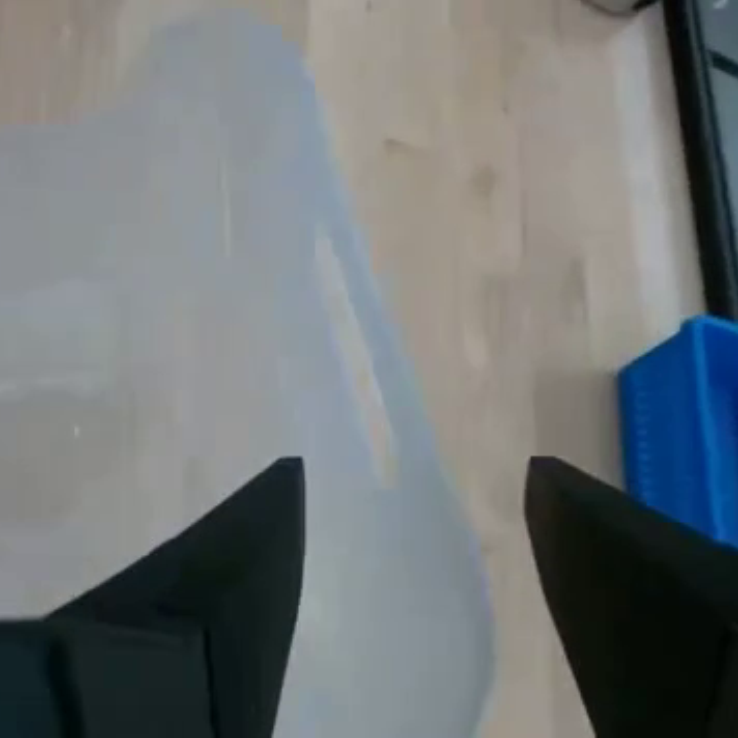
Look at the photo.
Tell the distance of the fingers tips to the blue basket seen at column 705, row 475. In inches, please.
10.6
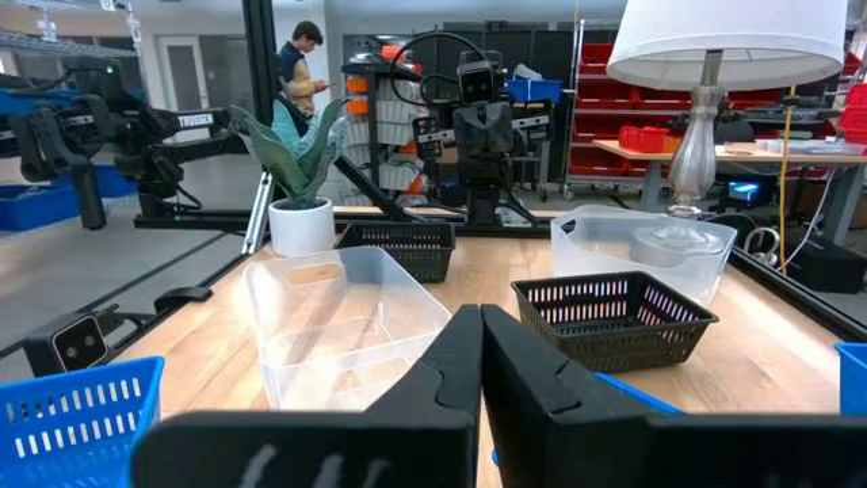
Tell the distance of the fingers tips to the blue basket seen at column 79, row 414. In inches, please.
13.2
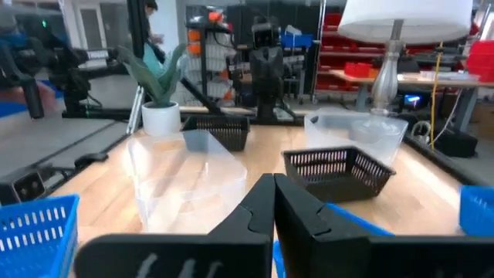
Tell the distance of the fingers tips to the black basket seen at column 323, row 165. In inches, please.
15.3
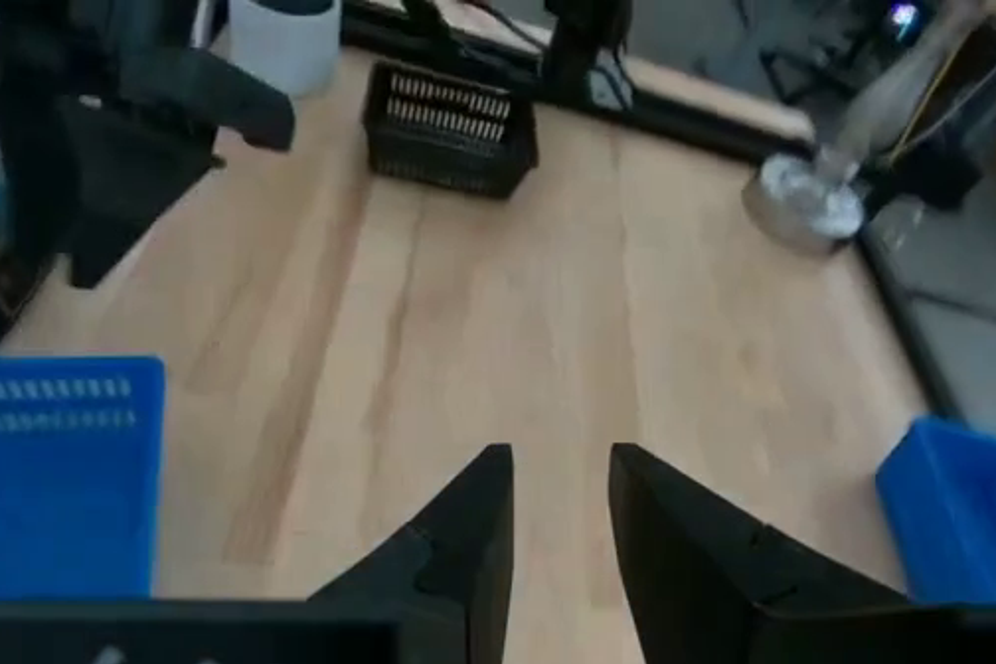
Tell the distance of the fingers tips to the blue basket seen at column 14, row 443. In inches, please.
14.1
